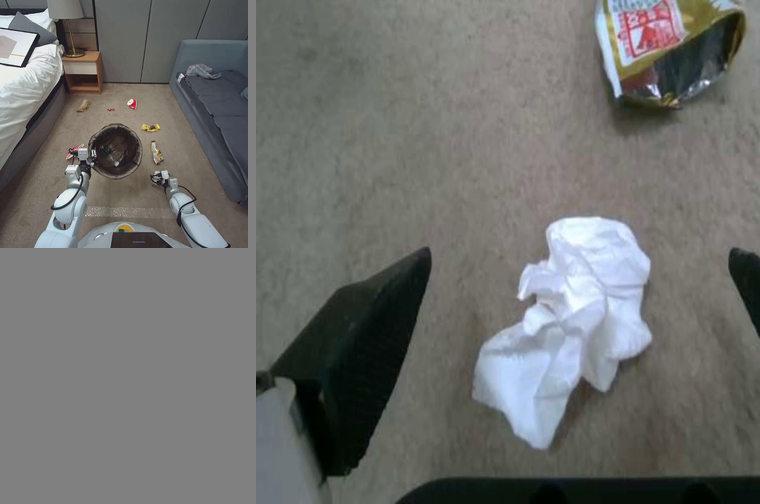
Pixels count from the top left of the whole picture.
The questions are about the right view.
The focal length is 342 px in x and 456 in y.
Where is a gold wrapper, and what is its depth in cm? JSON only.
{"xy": [668, 49], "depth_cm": 17.8}
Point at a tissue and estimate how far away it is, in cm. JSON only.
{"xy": [571, 315], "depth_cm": 13.5}
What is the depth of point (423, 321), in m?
0.15
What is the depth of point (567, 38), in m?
0.21
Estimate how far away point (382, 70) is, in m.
0.20
